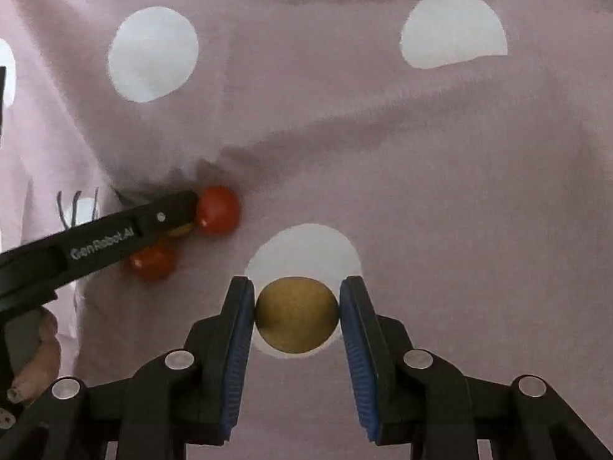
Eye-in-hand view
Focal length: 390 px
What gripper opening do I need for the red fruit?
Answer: Approximately 2.6 cm.
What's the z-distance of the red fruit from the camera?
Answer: It's about 21.5 cm away.
